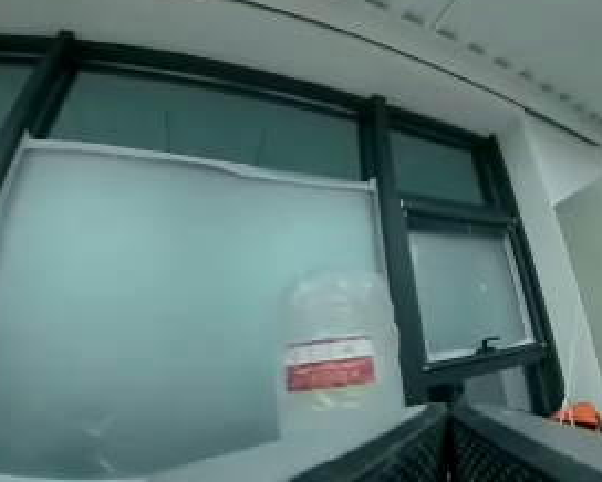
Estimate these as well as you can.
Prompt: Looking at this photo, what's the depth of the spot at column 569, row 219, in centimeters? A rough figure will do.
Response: 141

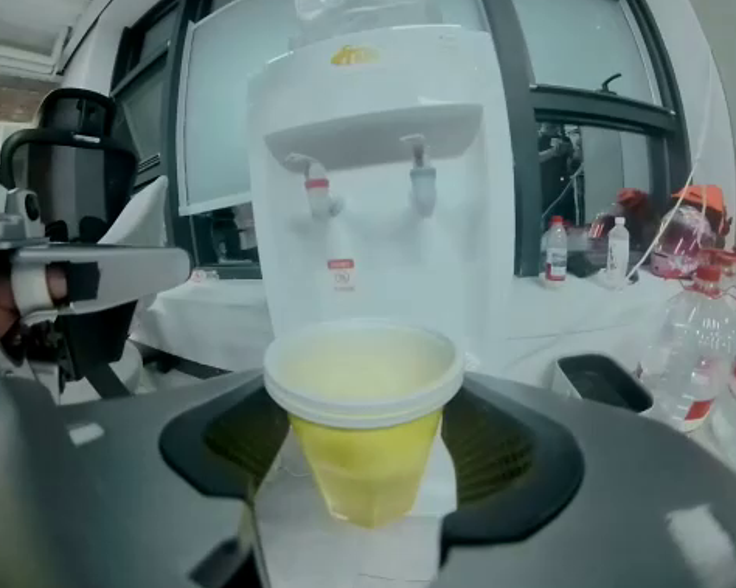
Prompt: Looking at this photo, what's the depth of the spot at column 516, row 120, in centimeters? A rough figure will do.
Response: 61

